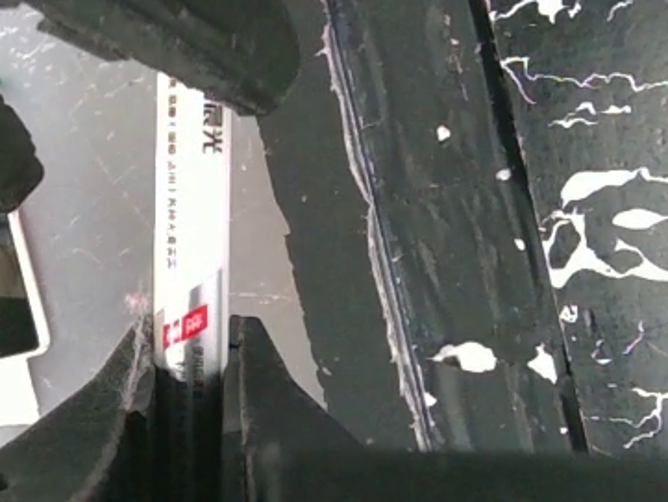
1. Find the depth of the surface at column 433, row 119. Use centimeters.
Around 32.5cm.
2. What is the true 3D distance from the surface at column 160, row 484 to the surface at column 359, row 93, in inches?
roughly 11.0in
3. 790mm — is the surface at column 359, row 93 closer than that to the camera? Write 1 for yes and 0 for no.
1
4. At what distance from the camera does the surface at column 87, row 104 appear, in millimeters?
475mm from the camera.
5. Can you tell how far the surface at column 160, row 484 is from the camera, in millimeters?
Approximately 81mm.
